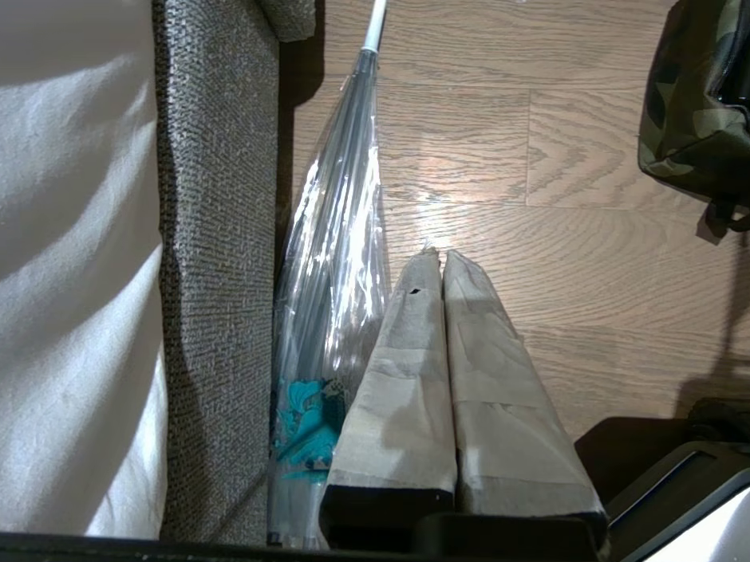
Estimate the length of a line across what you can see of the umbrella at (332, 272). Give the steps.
Physical span ≈ 10.9 cm
Opposite edges: (283, 265), (385, 281)
Span in pixels = sqrt((385 - 283)^2 + (281 - 265)^2) = 103 px
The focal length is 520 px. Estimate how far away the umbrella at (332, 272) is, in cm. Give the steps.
Distance from the camera = focal length * physical span / span in pixels = 520 * 10.9 / 103 = 55.0 cm
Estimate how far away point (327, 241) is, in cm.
54.5
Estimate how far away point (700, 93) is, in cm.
45.7
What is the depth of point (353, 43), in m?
0.588
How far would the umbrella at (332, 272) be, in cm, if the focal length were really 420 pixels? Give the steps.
Distance from the camera = focal length * physical span / span in pixels = 420 * 10.9 / 103 = 44.4 cm
